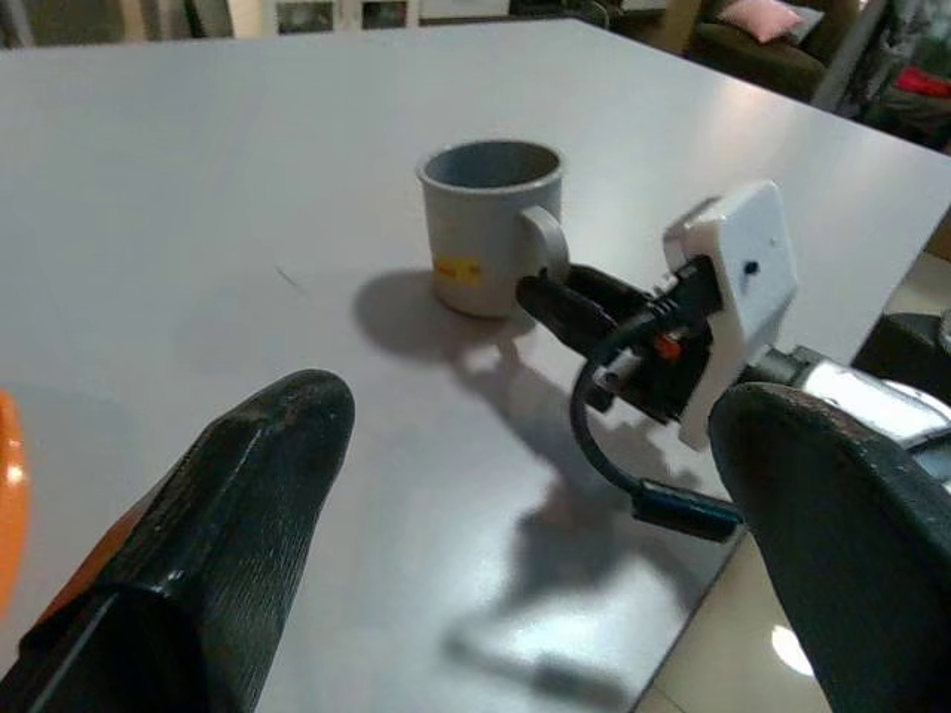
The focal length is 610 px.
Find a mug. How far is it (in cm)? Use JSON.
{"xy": [488, 225], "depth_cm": 30.9}
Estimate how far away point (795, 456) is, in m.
0.08
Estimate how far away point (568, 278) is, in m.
0.31
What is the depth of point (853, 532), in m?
0.07
